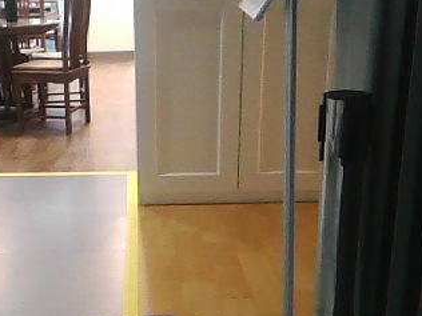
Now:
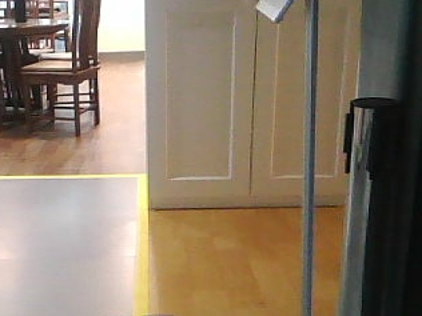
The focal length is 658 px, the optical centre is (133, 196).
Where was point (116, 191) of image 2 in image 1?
[107, 187]
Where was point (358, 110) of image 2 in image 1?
[330, 101]
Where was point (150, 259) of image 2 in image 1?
[140, 253]
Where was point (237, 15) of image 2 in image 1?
[224, 14]
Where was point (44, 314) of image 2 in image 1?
[36, 306]
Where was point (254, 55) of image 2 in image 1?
[241, 53]
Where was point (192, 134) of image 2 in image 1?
[181, 130]
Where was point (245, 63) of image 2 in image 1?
[232, 61]
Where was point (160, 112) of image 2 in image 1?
[150, 110]
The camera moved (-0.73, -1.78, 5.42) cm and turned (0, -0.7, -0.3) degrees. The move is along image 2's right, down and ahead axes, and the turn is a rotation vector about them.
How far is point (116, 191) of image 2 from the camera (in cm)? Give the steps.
In image 1: (107, 187)
Lens distortion: small
Corrected for the turn = (107, 187) rotated by (0, 0.7, 0.3) degrees = (115, 187)
Disparity in y = 187 − 191 = -4 px, too small to triangulate
Depth ≈ 327.3 cm
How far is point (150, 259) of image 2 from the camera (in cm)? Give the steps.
In image 1: (140, 253)
Lens distortion: small
Corrected for the turn = (140, 253) rotated by (0, 0.7, 0.3) degrees = (148, 253)
Disparity in y = 253 − 259 = -6 px, too small to triangulate
Depth ≈ 262.2 cm
